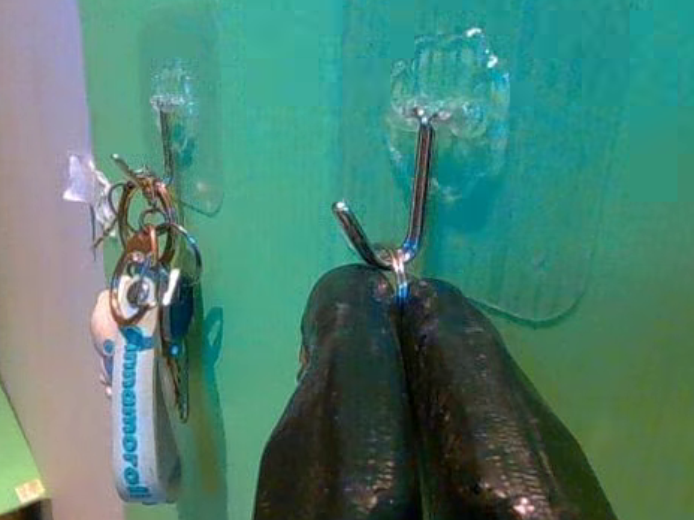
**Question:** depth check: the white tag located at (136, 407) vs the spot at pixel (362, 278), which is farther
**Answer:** The white tag located at (136, 407) is further away.

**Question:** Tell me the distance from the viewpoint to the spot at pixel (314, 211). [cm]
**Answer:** Estimated at 13.3 cm.

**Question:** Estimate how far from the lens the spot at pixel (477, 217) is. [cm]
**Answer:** The spot at pixel (477, 217) sits about 10.0 cm away.

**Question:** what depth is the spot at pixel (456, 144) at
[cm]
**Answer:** The depth is 10.0 cm.

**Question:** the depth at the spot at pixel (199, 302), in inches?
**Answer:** Its depth is about 7.4 in.

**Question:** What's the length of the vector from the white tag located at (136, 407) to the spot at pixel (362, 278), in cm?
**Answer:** Around 10.7 cm, point to point.

